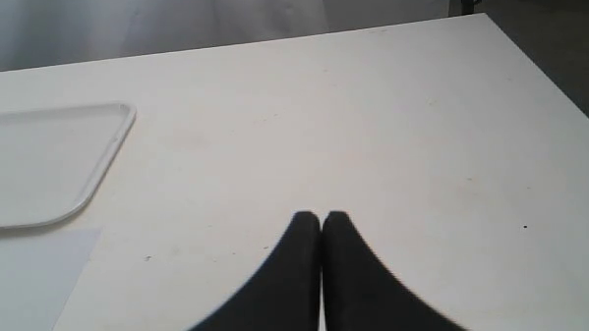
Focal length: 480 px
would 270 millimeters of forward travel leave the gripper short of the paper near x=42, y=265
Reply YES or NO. NO
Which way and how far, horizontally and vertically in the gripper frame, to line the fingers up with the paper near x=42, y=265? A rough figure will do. 201 millimeters left and 143 millimeters down
